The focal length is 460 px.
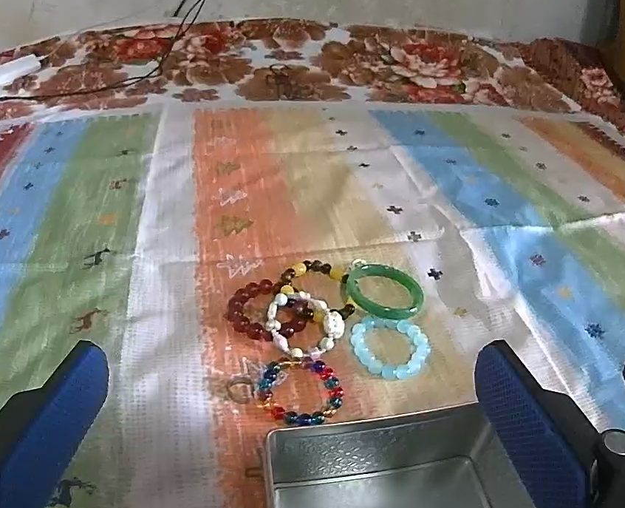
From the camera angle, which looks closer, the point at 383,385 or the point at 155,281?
the point at 383,385

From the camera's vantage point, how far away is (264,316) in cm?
39.3

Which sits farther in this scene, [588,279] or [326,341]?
[588,279]

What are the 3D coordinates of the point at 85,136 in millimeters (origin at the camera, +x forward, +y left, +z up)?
(641, 361, 183)

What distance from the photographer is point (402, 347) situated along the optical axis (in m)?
0.372

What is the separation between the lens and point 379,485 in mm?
268

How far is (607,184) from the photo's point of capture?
2.225 ft

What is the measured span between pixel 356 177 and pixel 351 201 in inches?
2.44

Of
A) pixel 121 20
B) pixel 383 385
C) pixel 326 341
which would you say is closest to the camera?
pixel 383 385

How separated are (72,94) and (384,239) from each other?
70.8 cm

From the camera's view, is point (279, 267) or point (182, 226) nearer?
point (279, 267)

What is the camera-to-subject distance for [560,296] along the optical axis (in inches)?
17.14

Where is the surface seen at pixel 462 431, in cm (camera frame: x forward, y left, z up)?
(26.0, -9.4, -11.2)

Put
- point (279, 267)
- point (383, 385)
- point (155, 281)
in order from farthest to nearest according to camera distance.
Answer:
point (279, 267)
point (155, 281)
point (383, 385)

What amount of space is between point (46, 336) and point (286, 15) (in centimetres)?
98.5

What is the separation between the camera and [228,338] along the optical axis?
0.364m

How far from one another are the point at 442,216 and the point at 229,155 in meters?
0.304

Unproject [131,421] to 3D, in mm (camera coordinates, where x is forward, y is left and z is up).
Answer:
(286, 125, -120)

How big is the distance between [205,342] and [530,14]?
1.331 metres

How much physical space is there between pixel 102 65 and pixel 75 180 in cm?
48.7

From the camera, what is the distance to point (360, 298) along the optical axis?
1.320 feet

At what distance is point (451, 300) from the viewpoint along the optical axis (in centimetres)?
42.0

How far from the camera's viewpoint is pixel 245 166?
60.1 cm
